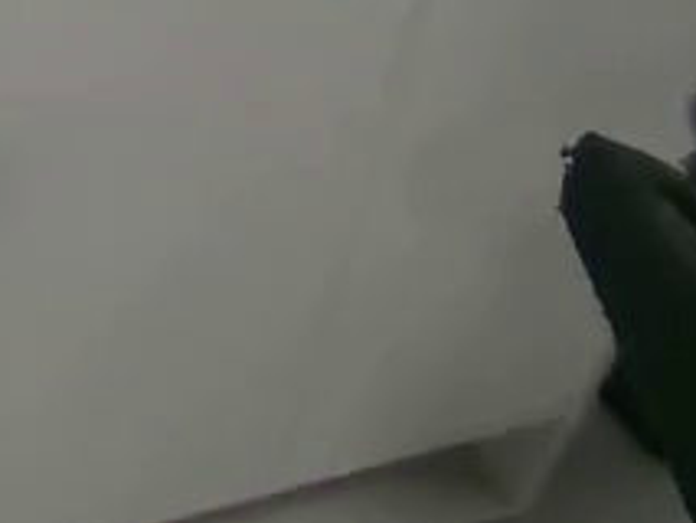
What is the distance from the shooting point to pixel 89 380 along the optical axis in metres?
0.45

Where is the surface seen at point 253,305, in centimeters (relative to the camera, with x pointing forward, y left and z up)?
(47.4, 4.4, -1.9)

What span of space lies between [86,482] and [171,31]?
0.818 ft

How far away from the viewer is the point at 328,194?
45.0 centimetres

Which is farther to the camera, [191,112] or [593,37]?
[593,37]

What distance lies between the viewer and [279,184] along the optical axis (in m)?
0.43

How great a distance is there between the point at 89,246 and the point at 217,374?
12.1 centimetres

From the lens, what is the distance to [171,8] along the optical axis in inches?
13.63

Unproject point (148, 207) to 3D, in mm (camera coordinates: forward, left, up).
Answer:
(400, 76, 20)

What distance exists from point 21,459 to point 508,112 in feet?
0.85

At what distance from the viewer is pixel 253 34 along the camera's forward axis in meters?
0.37

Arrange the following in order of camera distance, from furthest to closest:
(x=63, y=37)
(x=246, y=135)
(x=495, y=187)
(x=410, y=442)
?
(x=410, y=442) > (x=495, y=187) > (x=246, y=135) > (x=63, y=37)

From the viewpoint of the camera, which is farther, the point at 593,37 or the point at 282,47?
the point at 593,37

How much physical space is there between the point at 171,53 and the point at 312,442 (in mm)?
284

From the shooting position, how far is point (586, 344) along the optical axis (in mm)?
656

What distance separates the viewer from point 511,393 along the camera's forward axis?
654mm

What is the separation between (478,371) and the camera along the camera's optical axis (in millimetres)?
615
